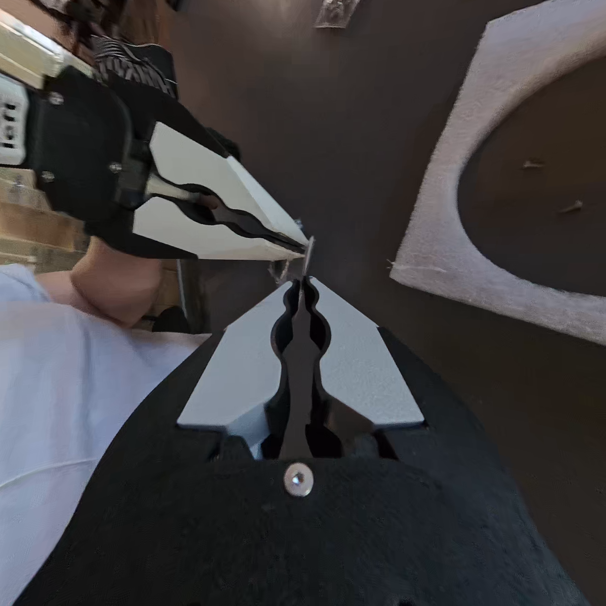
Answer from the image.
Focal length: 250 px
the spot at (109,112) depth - 13.2 centimeters.
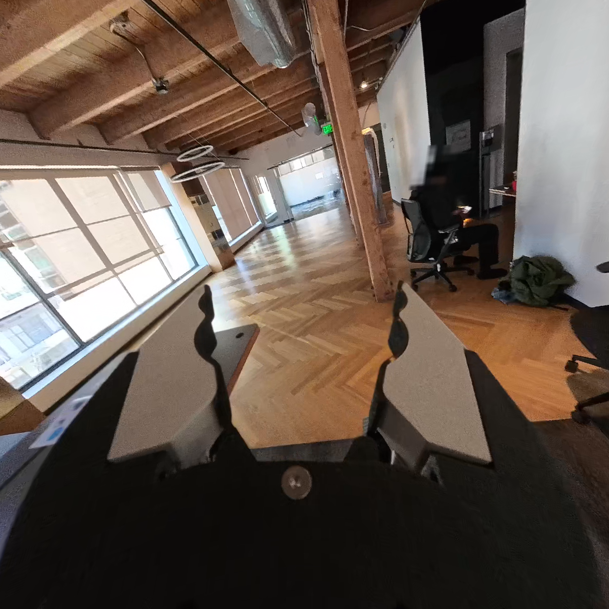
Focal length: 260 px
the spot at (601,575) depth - 89.4 centimeters.
